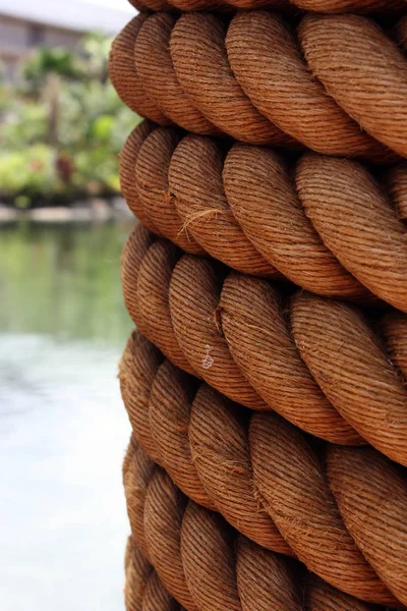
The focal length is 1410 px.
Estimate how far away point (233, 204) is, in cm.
65.8
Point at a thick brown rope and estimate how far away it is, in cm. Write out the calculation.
Position in the image: (130, 74)
Edges: (122, 30), (142, 116)
Size in the image = √((142 - 122)² + (116 - 30)²) = 88 px
Physical size ≈ 4.8 cm
Depth = focal length × physical size / size in the image = 1410 × 4.8 / 88 = 76.9 cm
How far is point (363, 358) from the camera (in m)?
0.623
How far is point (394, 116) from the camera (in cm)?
60.8
